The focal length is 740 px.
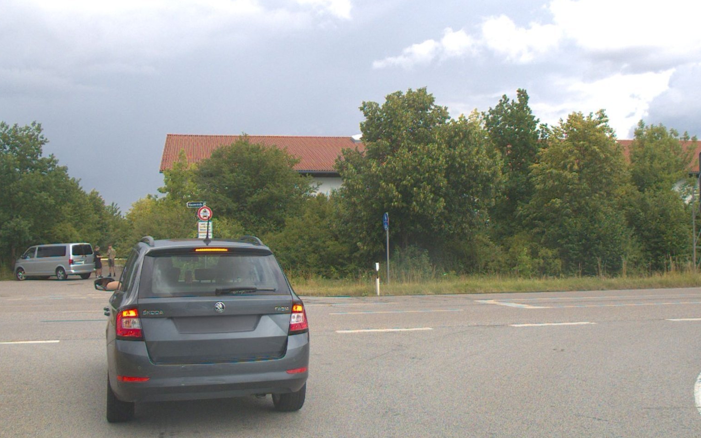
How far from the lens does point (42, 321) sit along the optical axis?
1544cm

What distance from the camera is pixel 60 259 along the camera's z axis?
133 feet

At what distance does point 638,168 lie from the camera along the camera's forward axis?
38.9m

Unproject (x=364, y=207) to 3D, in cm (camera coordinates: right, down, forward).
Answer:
(60, -48, 3192)

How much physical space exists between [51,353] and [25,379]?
1.96 metres

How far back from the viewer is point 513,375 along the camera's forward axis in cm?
810

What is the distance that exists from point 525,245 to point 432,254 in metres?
4.36

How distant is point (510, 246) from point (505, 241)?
4.17 ft

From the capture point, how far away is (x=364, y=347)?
10358 millimetres

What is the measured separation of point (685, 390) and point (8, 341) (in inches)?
370

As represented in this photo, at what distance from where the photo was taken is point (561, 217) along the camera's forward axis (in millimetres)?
34740

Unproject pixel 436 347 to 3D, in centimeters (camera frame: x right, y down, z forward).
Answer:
(119, 169, 1022)

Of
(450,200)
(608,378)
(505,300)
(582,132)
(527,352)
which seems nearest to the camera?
(608,378)

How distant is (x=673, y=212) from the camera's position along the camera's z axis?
33.8 metres

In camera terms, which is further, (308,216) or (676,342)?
(308,216)

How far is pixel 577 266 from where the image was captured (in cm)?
3328

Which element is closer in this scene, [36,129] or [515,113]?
[515,113]

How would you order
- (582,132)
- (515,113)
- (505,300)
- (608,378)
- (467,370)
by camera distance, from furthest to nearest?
(515,113)
(582,132)
(505,300)
(467,370)
(608,378)

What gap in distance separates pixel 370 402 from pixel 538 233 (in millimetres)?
34410

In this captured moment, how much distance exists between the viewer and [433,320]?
13.7 metres

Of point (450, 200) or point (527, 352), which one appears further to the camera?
point (450, 200)

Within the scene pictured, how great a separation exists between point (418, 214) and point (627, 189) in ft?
42.0

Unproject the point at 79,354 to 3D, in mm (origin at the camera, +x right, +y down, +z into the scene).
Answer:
(-3637, 1737, 9872)
